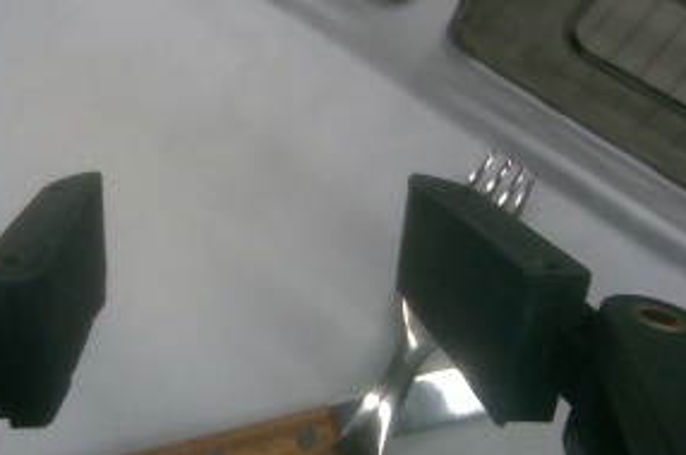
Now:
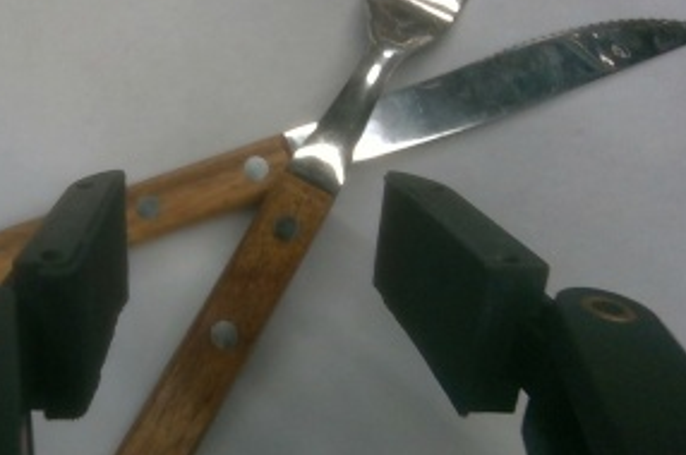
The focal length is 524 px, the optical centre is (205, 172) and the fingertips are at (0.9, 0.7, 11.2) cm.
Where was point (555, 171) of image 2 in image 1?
out of view
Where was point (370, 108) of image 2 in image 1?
[405, 390]
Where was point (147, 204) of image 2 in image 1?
out of view
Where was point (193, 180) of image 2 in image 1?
[252, 442]
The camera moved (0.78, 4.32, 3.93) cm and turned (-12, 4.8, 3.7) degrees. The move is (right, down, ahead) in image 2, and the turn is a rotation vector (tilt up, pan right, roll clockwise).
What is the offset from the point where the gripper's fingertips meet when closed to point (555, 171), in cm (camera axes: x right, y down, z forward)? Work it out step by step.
In image 1: out of view, so can't triangulate
Estimated depth ≈ 12.9 cm
Right of the camera = (x - centre x) × depth / focal length = (555 - 205) × 12.9 / 524 = 8.6 cm
Down from the camera = (y - centre y) × depth / focal length = (171 - 172) × 12.9 / 524 = 0.0 cm
From the fingertips = (right, down, depth) - fingertips = (8.6, 0.0, 12.9) - (0.9, 0.7, 11.2) = (7.7, -0.7, 1.7) cm
Would closing now pinch that exact spot? no
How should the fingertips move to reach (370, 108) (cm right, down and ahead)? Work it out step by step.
In image 1: (405, 390)
Lens distortion: small
Without the rotation = (405, 390) rotated by (12, -4.8, -3.7) degrees = (355, 255)
Parallax in y = 255 - 108 = 147 px
Pixels from centre = 255 - 172 = 83 px
Depth = (focal length × move down - pixels from centre × move ahead) / parallax = (524 × 4.32 - 83 × 3.93) / 147 = (2263.68 - 326.19) / 147 = 1937.49 / 147 = 13.2 cm
Right of the camera = (x - centre x) × depth / focal length = (370 - 205) × 13.2 / 524 = 4.2 cm
Down from the camera = (y - centre y) × depth / focal length = (108 - 172) × 13.2 / 524 = -1.6 cm
From the fingertips = (right, down, depth) - fingertips = (4.2, -1.6, 13.2) - (0.9, 0.7, 11.2) = (3.3, -2.3, 2.0) cm
Would closing now pinch that exact spot? no
